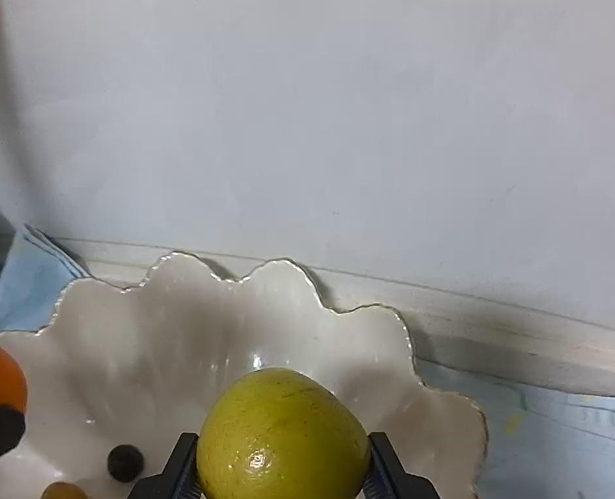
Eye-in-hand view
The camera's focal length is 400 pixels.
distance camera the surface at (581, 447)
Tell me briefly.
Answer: Approximately 17.9 cm.
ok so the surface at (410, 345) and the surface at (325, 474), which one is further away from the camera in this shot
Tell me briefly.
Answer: The surface at (410, 345), by depth.
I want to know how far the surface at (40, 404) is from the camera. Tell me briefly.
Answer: Approximately 18.7 cm.
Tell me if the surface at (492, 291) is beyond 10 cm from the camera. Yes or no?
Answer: Yes
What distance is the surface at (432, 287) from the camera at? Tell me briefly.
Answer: About 21.8 cm.
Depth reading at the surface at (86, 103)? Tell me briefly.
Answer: Roughly 18.6 cm.
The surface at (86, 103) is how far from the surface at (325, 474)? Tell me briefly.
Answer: Somewhere around 21.0 cm.
